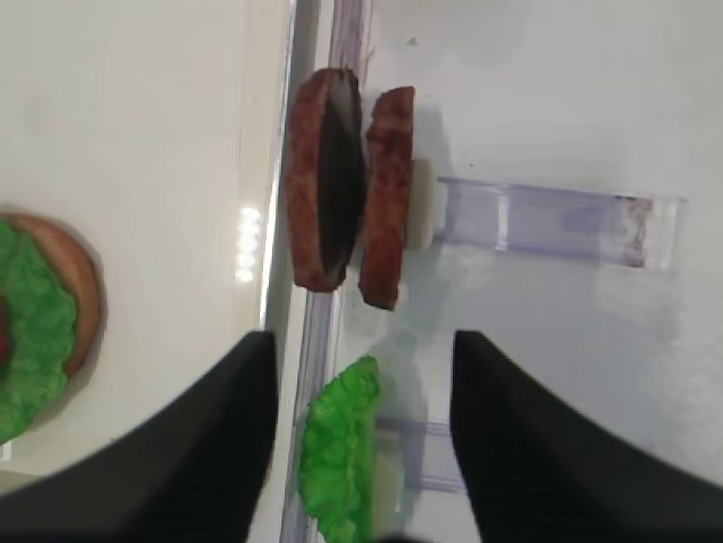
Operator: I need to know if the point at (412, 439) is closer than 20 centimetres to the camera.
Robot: No
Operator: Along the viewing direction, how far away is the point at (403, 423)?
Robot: 28.8 centimetres
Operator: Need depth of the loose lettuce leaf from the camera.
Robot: 27.8 centimetres
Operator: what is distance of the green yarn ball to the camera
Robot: Green yarn ball not visible
